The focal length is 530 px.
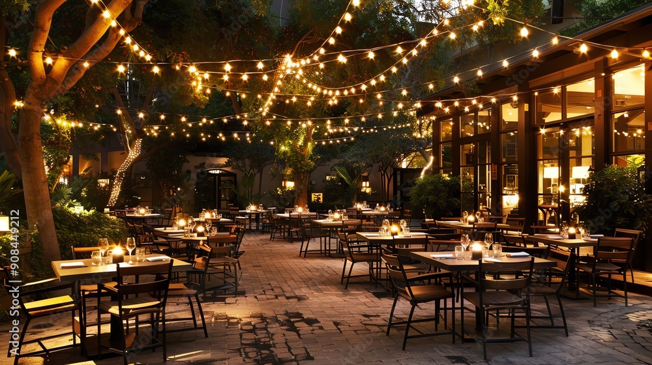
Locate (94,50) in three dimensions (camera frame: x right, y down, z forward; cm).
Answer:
(-322, -184, 741)

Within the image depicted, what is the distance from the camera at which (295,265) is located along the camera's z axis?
10133 millimetres

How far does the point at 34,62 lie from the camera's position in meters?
6.60

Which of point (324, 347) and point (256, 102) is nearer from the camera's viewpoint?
point (324, 347)

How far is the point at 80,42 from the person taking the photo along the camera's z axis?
678 centimetres

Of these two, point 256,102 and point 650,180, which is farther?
point 256,102

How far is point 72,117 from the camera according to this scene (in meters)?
10.0

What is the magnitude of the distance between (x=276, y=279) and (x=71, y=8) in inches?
249

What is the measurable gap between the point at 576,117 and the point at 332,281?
233 inches

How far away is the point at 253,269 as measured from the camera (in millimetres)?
9617

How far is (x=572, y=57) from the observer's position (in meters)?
10.1

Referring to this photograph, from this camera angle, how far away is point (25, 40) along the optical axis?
9367 mm

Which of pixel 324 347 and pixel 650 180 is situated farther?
pixel 650 180

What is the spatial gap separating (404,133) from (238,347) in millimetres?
17727

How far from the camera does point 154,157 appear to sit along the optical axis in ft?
79.6

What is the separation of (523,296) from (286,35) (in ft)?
30.7

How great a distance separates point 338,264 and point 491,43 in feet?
34.5

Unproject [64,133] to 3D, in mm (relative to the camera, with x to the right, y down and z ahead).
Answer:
(-5066, -953, 10305)

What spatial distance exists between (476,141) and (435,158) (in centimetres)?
234

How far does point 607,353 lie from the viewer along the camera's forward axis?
471 cm

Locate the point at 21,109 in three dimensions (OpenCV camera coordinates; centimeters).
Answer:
(-390, -94, 684)

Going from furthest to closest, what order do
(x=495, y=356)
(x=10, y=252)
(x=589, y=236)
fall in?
(x=589, y=236), (x=10, y=252), (x=495, y=356)

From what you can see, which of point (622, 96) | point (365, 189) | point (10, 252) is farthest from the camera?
point (365, 189)
